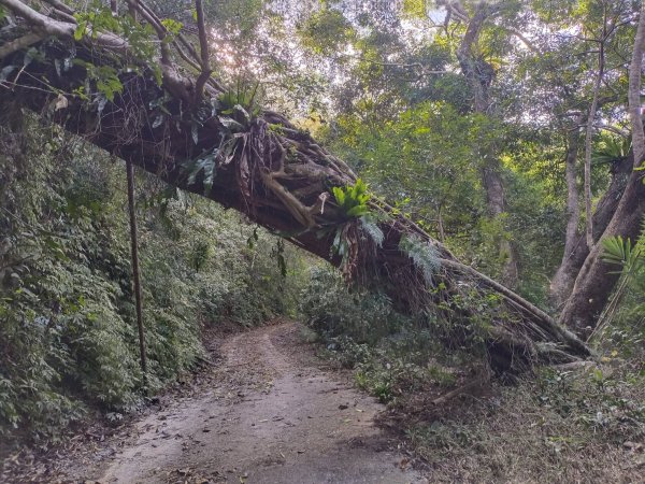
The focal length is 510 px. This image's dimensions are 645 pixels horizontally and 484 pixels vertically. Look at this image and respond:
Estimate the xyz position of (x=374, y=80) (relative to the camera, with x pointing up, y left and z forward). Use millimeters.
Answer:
(4266, -1375, 13352)

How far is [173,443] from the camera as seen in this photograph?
18.0 feet

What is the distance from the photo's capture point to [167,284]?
9578mm

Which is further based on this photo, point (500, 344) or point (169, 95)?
point (500, 344)

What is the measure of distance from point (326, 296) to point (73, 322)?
6653 mm

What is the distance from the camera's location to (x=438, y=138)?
8.99 m

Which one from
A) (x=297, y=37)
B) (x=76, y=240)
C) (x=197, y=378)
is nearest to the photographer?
(x=76, y=240)

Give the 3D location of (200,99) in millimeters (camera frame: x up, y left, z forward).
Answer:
(1337, 1146, 4754)

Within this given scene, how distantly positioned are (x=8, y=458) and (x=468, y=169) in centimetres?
818

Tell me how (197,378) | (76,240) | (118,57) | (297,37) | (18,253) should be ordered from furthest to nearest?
1. (297,37)
2. (197,378)
3. (76,240)
4. (18,253)
5. (118,57)

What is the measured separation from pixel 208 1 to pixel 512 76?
665cm

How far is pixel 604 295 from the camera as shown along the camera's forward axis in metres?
6.66

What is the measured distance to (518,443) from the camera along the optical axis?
168 inches

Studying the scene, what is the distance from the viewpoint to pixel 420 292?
5.56 m

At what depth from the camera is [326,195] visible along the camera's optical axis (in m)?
4.97

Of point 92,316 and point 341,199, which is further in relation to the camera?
point 92,316

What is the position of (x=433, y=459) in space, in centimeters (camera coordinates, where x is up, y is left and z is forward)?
(-193, -99, 448)

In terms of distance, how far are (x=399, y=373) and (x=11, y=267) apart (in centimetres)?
483

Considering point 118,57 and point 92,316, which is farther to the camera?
point 92,316

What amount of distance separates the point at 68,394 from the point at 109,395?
0.50 metres

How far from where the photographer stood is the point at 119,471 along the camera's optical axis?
4723 millimetres

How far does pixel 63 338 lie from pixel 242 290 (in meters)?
10.9

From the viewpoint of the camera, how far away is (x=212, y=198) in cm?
521
